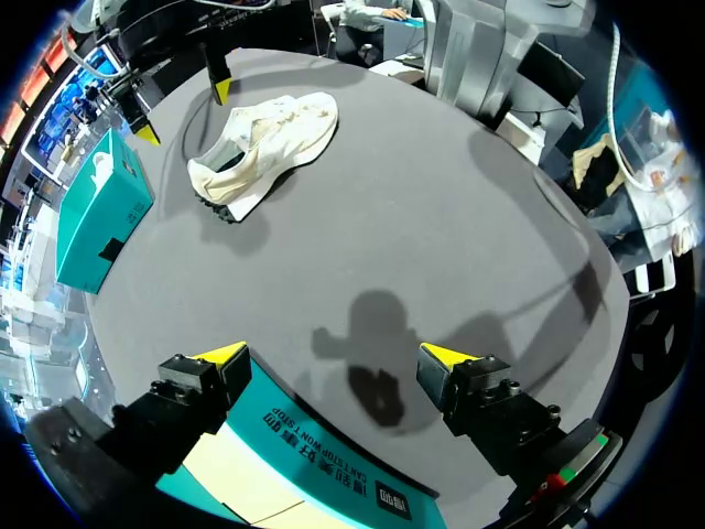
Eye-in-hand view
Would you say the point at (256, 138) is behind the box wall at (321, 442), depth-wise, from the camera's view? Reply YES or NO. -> YES
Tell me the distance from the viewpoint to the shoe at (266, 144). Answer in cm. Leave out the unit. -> 27.9
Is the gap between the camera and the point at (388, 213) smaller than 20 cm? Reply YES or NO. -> NO
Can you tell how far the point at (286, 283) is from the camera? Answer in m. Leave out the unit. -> 0.306
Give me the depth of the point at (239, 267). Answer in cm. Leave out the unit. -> 31.7
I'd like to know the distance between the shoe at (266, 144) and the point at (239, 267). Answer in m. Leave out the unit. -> 0.179
